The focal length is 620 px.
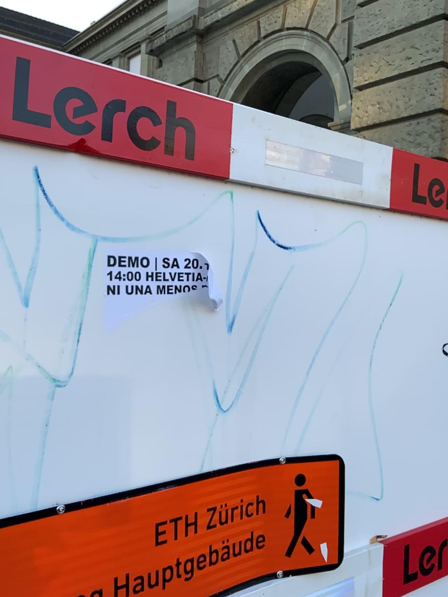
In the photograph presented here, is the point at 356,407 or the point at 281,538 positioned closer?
the point at 281,538

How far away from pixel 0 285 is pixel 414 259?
110 cm

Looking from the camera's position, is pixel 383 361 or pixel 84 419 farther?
pixel 383 361

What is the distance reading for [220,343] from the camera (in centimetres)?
122

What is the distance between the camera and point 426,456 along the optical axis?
5.47 feet

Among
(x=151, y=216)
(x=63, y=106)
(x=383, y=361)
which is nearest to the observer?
(x=63, y=106)

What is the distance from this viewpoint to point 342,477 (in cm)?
142

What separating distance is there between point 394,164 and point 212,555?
1.01 metres

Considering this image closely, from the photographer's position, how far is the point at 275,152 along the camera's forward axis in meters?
1.27

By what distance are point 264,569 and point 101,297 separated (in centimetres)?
67

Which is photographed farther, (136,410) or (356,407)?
(356,407)

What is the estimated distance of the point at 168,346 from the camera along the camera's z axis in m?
1.15

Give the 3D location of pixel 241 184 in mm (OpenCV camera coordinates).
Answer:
(34, -230, 1234)

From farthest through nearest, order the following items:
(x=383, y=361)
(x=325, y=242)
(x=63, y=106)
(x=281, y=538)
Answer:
(x=383, y=361)
(x=325, y=242)
(x=281, y=538)
(x=63, y=106)

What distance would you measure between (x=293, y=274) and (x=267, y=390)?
0.25m

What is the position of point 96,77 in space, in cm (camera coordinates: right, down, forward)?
(-21, -37, 100)

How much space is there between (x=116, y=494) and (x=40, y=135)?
0.61m

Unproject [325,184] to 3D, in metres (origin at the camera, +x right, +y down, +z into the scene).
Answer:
(0.22, -0.25, 1.36)

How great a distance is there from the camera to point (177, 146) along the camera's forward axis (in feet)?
3.67

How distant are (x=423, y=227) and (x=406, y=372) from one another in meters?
0.38

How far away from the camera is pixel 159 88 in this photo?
1.07 m

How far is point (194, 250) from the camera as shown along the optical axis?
117 centimetres

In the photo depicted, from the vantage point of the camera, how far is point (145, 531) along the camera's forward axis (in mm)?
1104
